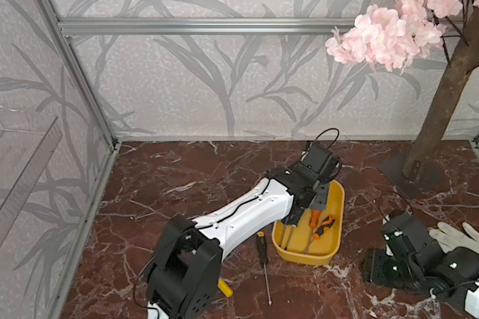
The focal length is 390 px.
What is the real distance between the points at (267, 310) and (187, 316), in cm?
38.3
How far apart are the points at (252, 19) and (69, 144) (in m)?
0.60
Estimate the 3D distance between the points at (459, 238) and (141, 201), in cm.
85.5
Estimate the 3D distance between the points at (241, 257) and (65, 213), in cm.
48.7
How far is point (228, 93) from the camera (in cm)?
114.7
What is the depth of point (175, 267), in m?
0.56
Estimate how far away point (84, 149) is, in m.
1.14
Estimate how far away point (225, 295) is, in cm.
90.2
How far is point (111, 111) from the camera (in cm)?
118.4
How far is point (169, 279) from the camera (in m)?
0.55
